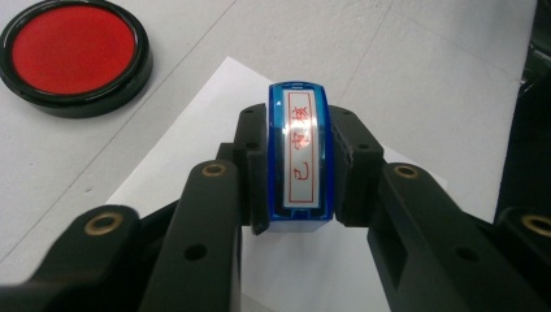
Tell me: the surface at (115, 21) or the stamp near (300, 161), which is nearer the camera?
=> The stamp near (300, 161).
